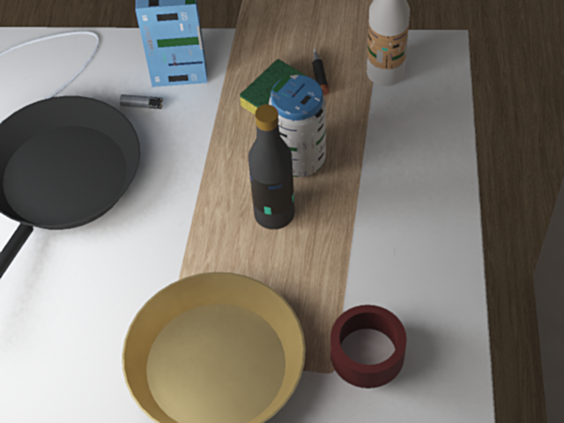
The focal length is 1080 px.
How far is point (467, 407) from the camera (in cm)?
140.1
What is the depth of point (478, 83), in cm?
274.1
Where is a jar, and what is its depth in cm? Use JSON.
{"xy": [301, 122], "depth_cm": 149.9}
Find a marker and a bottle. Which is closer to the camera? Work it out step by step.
Marker: pixel (320, 72), depth ≈ 169.8 cm
Bottle: pixel (270, 172), depth ≈ 144.4 cm
Depths: 144.4 < 169.8
Answer: bottle
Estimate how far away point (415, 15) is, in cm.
287.7
